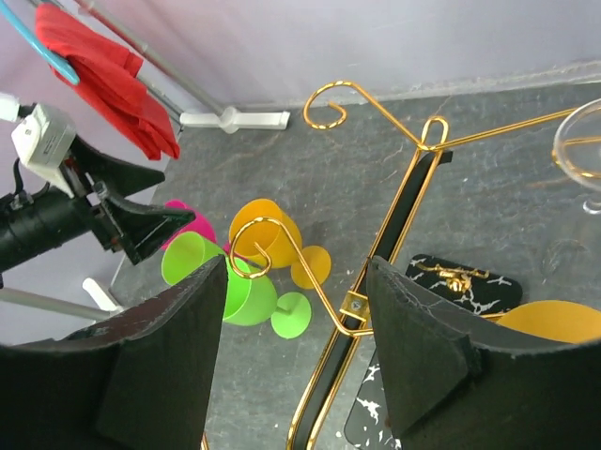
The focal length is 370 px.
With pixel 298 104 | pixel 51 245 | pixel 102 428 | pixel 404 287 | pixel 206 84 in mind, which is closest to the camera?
pixel 102 428

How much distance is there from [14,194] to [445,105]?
602mm

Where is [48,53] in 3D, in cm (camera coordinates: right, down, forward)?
(-29.5, -20.2, 42.5)

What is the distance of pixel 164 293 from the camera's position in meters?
0.103

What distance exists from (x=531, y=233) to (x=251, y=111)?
2.045 feet

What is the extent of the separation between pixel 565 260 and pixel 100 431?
1.689 ft

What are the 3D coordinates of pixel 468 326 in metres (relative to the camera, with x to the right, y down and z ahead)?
(0.036, 0.022, 0.079)

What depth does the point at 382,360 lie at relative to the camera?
0.397ft

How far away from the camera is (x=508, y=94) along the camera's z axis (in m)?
0.558

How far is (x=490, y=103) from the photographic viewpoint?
22.29 inches

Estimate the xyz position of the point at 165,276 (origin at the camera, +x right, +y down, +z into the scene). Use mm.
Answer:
(-196, 73, 532)

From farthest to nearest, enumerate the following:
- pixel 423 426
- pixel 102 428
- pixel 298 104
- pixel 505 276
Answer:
pixel 298 104 → pixel 505 276 → pixel 423 426 → pixel 102 428

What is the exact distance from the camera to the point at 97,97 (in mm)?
525

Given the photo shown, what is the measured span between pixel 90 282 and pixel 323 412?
2.714 ft

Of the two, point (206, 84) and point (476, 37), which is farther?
point (206, 84)

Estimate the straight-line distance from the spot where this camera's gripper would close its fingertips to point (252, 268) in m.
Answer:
0.325

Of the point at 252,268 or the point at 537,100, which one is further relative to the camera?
the point at 537,100

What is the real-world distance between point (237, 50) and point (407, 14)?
32.5cm

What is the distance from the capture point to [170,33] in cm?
70.3

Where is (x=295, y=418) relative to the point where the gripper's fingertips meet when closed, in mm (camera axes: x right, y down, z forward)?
(-1, 108, 86)

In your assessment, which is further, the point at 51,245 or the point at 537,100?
the point at 537,100

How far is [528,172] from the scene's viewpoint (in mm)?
497

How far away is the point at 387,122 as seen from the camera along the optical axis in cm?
65.2

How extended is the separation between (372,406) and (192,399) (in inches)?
16.69

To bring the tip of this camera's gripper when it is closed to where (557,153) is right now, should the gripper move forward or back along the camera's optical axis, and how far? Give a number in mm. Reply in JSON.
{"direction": "forward", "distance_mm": 78}

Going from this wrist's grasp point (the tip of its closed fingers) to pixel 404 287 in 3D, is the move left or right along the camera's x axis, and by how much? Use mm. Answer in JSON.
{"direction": "right", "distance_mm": 32}

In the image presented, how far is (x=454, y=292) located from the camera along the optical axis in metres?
0.465
